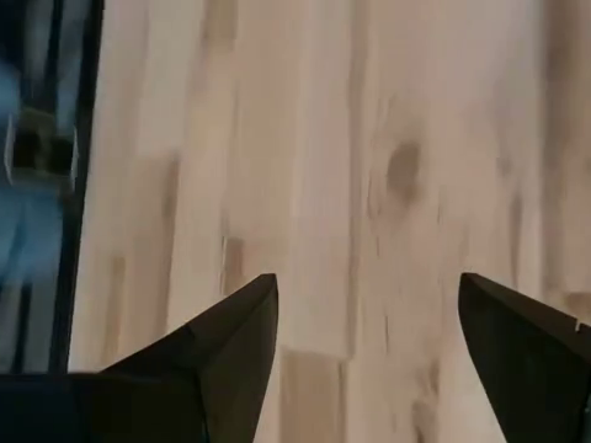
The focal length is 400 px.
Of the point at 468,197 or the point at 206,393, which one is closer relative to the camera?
the point at 206,393

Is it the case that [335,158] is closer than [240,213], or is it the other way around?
[335,158]

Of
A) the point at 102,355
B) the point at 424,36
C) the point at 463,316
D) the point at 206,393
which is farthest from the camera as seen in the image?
the point at 102,355

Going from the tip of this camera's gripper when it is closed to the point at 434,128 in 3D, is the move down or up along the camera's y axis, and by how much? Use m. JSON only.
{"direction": "up", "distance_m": 0.067}

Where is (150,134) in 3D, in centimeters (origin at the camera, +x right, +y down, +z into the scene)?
(-10.5, -6.4, 30.2)

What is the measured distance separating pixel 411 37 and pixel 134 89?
8.39 inches

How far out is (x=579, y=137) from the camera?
169 mm

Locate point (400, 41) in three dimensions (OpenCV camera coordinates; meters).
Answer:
(0.059, -0.101, 0.217)

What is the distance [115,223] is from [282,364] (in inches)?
6.68

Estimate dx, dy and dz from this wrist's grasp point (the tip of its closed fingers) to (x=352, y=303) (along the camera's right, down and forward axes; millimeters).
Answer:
(9, 26, 104)

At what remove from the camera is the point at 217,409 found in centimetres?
6.6

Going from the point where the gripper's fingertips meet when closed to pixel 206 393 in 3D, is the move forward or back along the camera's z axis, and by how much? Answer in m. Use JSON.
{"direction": "back", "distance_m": 0.046}

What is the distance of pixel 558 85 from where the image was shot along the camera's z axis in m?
0.175

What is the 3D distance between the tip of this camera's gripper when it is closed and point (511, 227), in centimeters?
10.8

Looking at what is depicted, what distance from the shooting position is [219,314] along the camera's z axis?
7.9 cm

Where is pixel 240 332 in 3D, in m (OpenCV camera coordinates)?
(-0.010, 0.020, 0.075)

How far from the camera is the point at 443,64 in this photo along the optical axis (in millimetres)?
203

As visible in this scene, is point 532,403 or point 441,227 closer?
point 532,403

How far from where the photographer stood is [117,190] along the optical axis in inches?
12.27

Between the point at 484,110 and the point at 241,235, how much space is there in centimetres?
15.5

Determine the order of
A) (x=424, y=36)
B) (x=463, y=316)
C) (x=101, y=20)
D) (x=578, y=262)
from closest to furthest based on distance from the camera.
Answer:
(x=463, y=316), (x=578, y=262), (x=424, y=36), (x=101, y=20)

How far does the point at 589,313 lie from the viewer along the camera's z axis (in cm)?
15.9

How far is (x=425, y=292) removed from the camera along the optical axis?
0.637 feet

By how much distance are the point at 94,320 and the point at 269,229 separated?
16.0 centimetres

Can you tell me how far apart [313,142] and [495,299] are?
0.559ft

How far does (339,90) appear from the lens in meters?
0.232

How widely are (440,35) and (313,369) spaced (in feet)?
0.638
